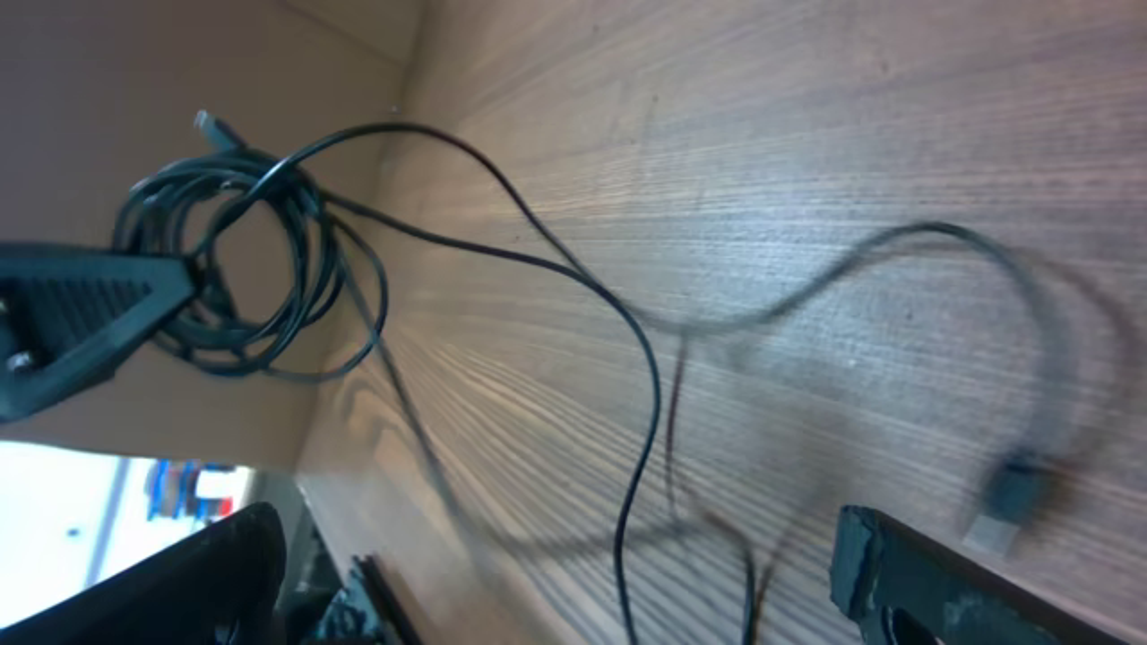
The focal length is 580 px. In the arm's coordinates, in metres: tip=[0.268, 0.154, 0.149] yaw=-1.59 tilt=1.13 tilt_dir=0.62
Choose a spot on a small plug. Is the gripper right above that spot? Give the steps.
Small plug: pixel (1013, 493)
Spot straight below the gripper: (955, 546)
Gap right in the image ≈ 0.020 m
Gap up in the image ≈ 0.015 m
Image right, in the arm's axes = (cos(yaw), sin(yaw)) = (cos(-1.59), sin(-1.59)) = (-0.019, -1.000)
Image up, in the arm's axes = (-sin(yaw), cos(yaw)) = (1.000, -0.019)
Move = gap right · image right + gap up · image up = 0.020 · (-0.019, -1.000) + 0.015 · (1.000, -0.019) = (0.015, -0.020) m
Target = tip + move = (0.268, 0.154) + (0.015, -0.020) = (0.283, 0.134) m
Distance to move = √(0.015² + (-0.020)²) = 0.025 m
Lined up (within 0.02 m)? 0.025 ≥ 0.02, so no
